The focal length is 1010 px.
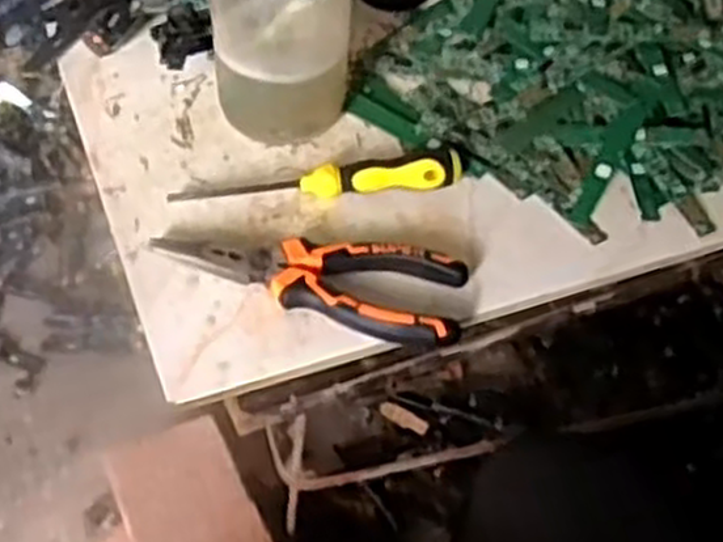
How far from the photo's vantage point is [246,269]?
50.2 cm

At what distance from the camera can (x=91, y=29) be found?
0.597 meters

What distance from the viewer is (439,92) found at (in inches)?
23.58

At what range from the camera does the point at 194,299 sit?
1.633 ft

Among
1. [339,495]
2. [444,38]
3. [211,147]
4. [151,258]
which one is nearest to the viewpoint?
[151,258]

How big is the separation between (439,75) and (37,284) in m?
0.558

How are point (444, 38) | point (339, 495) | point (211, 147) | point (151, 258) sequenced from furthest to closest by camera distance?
point (339, 495) → point (444, 38) → point (211, 147) → point (151, 258)

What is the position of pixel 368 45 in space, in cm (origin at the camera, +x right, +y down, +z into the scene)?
(0.4, -14.0, 62.3)

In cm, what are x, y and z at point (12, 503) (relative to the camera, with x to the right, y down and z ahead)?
(-30.6, 20.4, 87.1)

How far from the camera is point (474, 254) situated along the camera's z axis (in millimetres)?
536

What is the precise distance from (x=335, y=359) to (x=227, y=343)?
0.053 meters

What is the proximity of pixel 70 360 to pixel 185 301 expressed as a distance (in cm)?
51.1

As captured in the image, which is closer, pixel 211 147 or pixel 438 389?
pixel 211 147

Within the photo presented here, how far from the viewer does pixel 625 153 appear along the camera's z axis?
0.567m

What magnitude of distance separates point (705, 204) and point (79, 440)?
59.7 centimetres

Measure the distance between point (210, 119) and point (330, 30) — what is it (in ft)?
0.319

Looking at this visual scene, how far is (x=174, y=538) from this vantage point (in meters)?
0.778

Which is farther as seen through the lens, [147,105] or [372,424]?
[372,424]

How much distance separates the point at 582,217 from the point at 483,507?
6.39 inches

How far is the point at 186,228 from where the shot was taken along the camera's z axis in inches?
20.70

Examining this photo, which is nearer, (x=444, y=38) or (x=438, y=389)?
(x=444, y=38)

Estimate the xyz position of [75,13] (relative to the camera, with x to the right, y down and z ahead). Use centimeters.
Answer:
(-17.6, -15.8, 60.1)

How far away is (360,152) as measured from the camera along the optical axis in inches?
22.39
